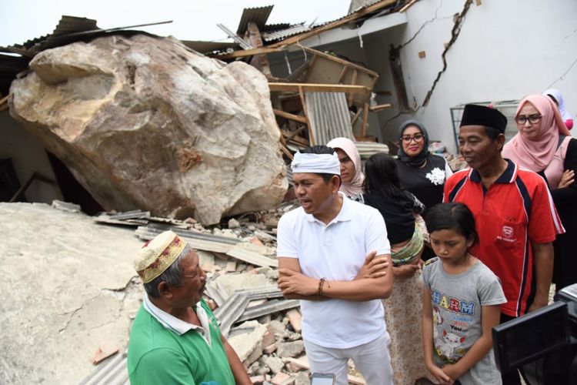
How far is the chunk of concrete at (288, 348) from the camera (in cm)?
376.2
